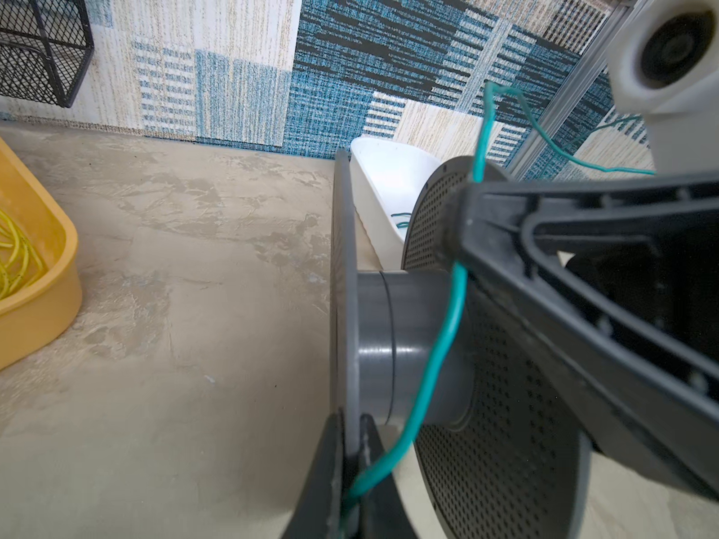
Where's the yellow bin located at (x=2, y=332) relative to the claw, left or right?
A: left B: right
Answer: A
How much more forward travel do the fingers need to be level with the yellow bin located at (x=2, y=332)?
A: 5.1 cm B: 7.9 cm C: 2.1 cm D: 3.3 cm
Answer: B
